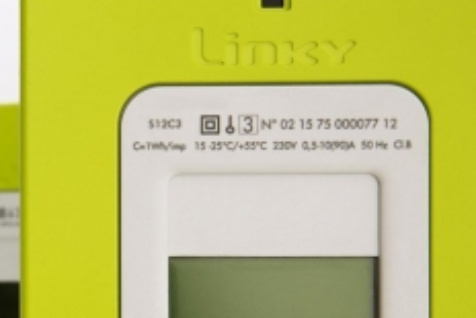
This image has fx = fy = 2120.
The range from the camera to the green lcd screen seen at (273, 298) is 52.4 cm.
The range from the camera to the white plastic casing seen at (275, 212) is 52.0 cm.
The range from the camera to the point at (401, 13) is 50.9 cm.
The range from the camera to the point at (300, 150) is 51.7 cm.
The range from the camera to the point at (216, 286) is 52.3 cm.
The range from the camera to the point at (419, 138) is 51.4 cm.
